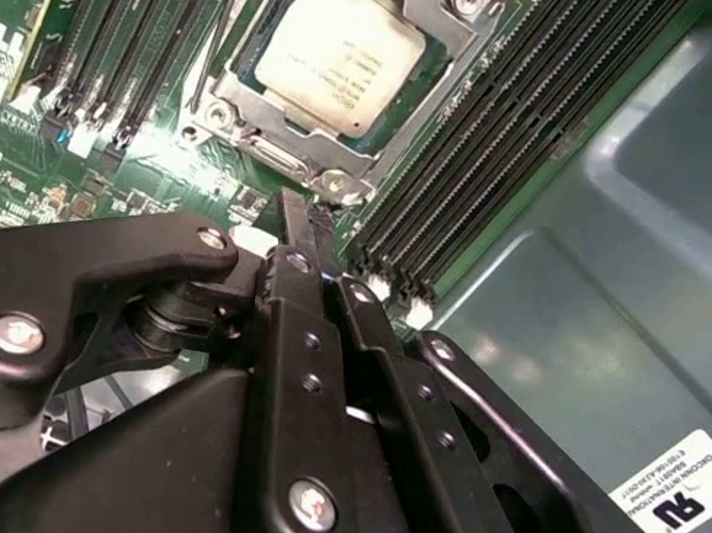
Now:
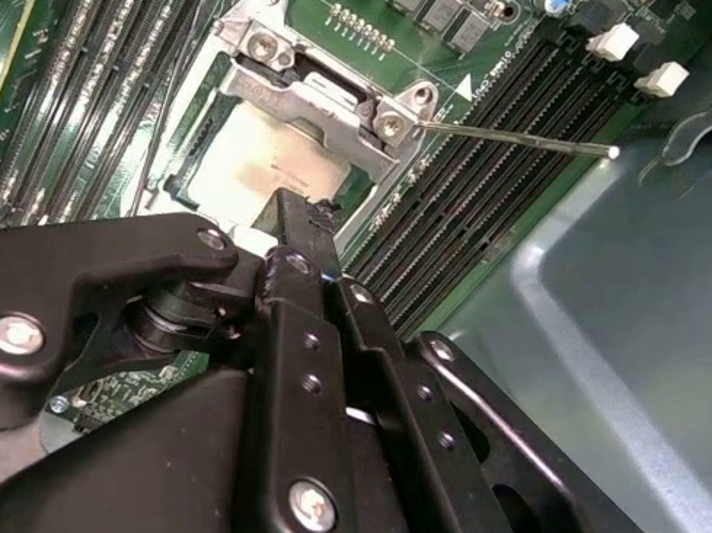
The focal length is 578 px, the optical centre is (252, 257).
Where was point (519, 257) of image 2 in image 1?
[591, 150]
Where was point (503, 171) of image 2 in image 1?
[582, 51]
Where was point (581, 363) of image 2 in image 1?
[676, 234]
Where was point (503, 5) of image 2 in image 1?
out of view
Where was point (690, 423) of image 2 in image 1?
out of view
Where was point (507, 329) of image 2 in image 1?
[583, 220]
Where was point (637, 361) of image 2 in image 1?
out of view
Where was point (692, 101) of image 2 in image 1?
out of view
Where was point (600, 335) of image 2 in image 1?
[694, 206]
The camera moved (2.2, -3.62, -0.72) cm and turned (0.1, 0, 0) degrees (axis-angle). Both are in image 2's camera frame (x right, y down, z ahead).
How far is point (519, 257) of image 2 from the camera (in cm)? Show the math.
In image 1: (591, 150)
Lens distortion: small
Corrected for the turn = (591, 150) rotated by (-0.1, 0, 0) degrees = (591, 151)
Disparity in y = 151 - 257 = -106 px
Pixels from centre = 151 - 257 = -106 px
Depth = (focal length · move down - pixels from centre · move ahead) / disparity = (578 · (-3.62) - (-106) · (-0.72)) / (-106) = (-2092.36 - 76.32) / (-106) = -2168.68 / (-106) = 20.5 cm
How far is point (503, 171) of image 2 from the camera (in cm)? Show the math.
In image 1: (582, 51)
Lens distortion: small
Corrected for the turn = (582, 51) rotated by (-0.1, 0, 0) degrees = (582, 52)
Disparity in y = 52 - 171 = -119 px
Pixels from centre = 52 - 257 = -205 px
Depth = (focal length · move down - pixels from centre · move ahead) / disparity = (578 · (-3.62) - (-205) · (-0.72)) / (-119) = (-2092.36 - 147.6) / (-119) = -2239.96 / (-119) = 18.8 cm
